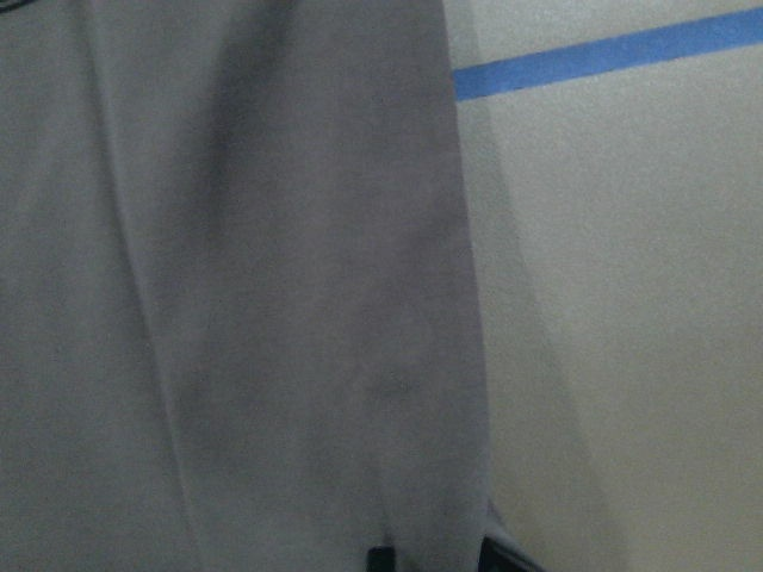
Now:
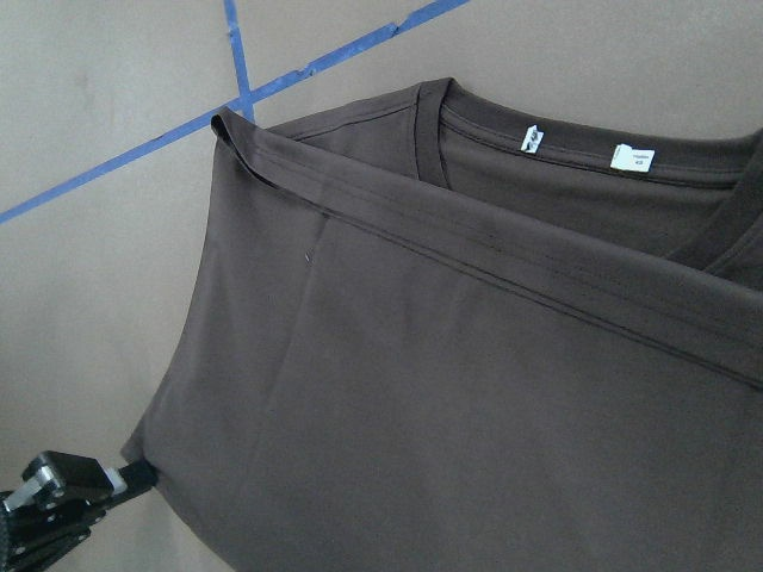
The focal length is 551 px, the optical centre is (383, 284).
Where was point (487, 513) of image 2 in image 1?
out of view
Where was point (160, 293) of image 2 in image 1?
out of view
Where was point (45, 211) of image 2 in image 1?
out of view
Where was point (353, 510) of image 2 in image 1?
out of view
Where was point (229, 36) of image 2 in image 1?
out of view
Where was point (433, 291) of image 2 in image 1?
out of view
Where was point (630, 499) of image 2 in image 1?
out of view
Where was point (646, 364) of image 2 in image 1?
out of view
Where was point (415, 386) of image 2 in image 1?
out of view
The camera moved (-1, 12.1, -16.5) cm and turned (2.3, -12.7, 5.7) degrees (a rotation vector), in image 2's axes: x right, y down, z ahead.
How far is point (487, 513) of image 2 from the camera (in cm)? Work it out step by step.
In image 1: out of view, so can't triangulate
Estimated depth ≈ 31.0 cm
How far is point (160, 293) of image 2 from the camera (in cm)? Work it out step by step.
In image 1: out of view, so can't triangulate
Estimated depth ≈ 44.5 cm
